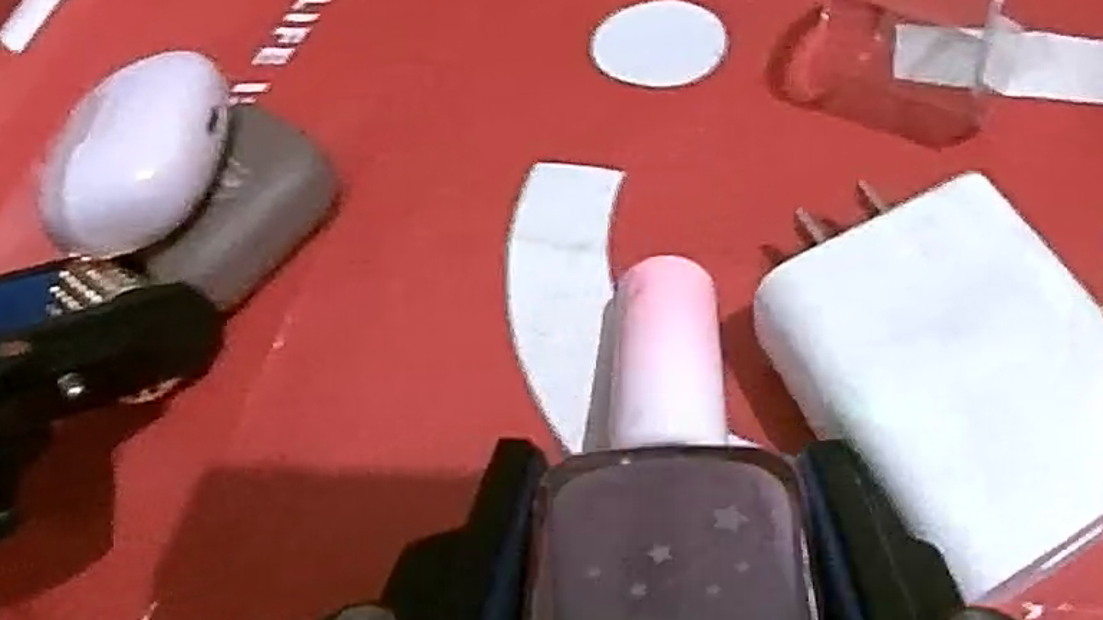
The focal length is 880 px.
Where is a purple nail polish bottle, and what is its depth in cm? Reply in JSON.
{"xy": [669, 576], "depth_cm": 9.4}
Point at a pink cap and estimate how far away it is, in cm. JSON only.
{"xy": [667, 346], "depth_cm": 13.0}
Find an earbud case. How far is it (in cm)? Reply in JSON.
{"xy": [135, 167], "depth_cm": 15.2}
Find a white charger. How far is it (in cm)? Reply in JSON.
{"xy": [968, 382], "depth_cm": 11.4}
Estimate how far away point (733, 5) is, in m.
0.212
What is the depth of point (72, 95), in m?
0.219
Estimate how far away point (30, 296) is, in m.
0.156
